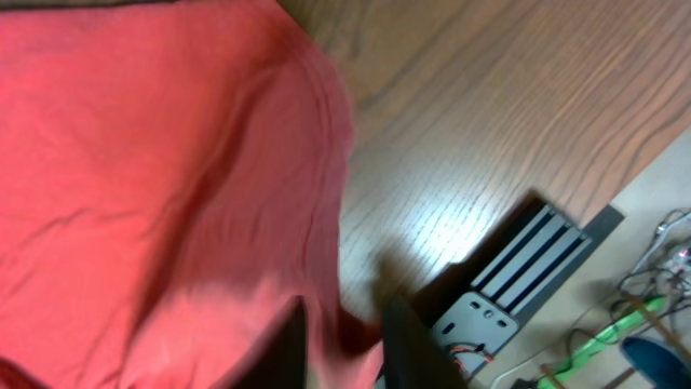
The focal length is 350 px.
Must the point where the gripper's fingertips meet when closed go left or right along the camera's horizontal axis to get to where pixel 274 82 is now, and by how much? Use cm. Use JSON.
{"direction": "left", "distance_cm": 5.7}

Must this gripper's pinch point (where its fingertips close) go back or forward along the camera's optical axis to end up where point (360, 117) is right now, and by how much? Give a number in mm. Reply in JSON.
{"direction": "forward", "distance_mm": 210}

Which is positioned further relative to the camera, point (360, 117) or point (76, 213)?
point (76, 213)

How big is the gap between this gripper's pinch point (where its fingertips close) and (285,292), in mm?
271

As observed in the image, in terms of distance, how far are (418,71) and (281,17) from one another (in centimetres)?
12.0

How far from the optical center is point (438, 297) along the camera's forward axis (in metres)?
0.358

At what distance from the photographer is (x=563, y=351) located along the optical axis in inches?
53.81

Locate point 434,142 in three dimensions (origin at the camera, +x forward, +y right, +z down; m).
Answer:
(0.310, 0.082, -0.045)

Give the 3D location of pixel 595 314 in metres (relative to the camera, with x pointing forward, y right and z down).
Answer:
(1.319, 0.963, 0.464)

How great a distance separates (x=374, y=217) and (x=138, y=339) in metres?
0.288

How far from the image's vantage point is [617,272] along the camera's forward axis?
1.266 metres

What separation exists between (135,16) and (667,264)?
1.681 metres

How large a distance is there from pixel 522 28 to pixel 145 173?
350 millimetres

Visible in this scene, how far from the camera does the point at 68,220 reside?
33.9 cm

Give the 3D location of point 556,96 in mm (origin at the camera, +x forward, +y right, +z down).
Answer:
(296, 182, -82)

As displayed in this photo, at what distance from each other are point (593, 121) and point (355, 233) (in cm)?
23.2

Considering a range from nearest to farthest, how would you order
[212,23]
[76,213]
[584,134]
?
[212,23], [584,134], [76,213]

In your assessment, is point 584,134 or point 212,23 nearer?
point 212,23

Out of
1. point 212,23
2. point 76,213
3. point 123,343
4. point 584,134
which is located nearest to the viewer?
point 212,23

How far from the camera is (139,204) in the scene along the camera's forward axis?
0.333m

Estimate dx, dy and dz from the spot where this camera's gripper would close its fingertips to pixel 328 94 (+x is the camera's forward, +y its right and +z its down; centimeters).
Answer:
(20.3, -1.1, -11.8)

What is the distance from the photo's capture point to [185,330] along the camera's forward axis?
36.9 cm

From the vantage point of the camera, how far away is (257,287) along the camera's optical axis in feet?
1.147

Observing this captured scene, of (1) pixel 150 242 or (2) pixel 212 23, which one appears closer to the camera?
(2) pixel 212 23

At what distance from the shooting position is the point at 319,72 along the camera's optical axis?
29.3cm

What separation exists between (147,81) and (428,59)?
0.784ft

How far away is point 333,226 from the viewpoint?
1.092ft
